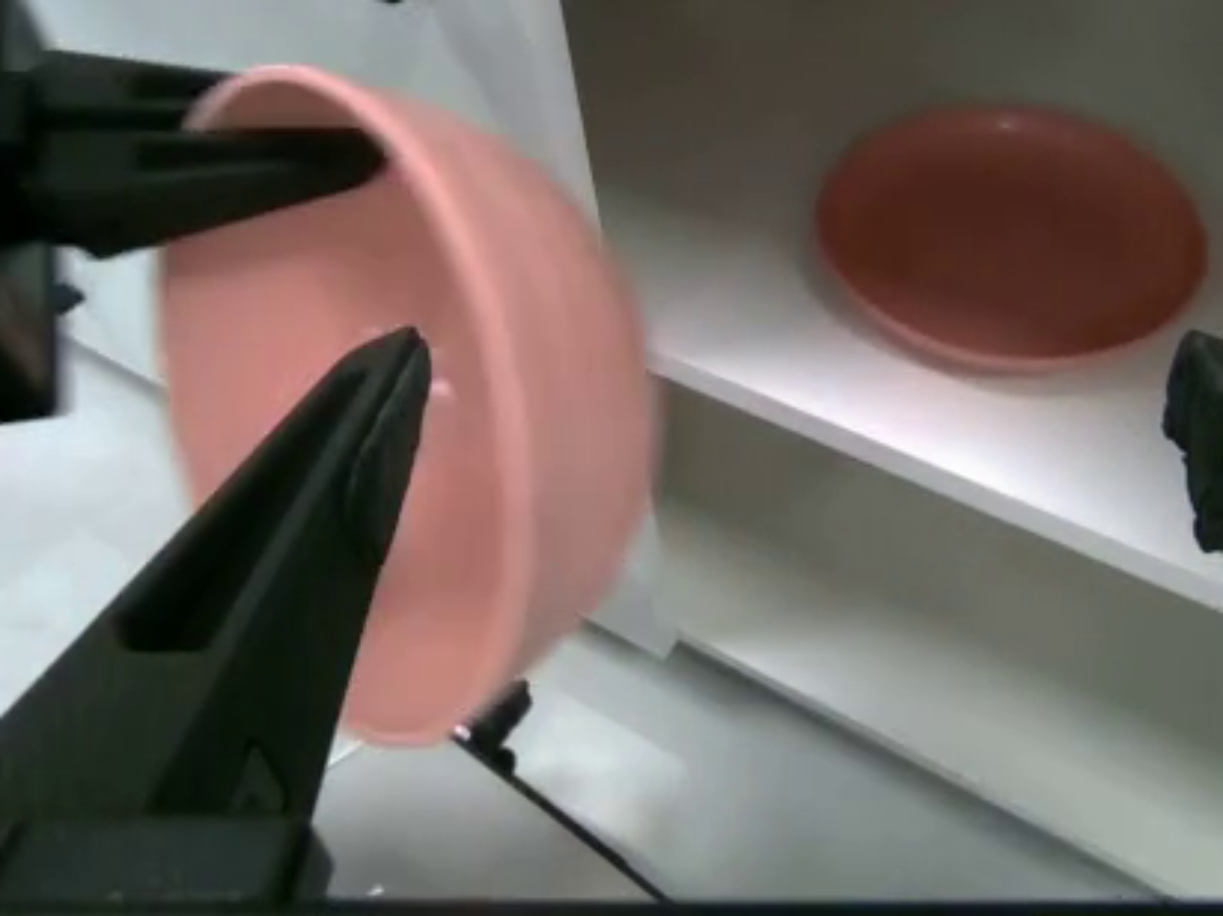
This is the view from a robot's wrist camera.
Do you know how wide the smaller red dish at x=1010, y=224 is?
That'd be about 16.2 centimetres.
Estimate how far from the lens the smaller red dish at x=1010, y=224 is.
It's roughly 42.1 centimetres from the lens.
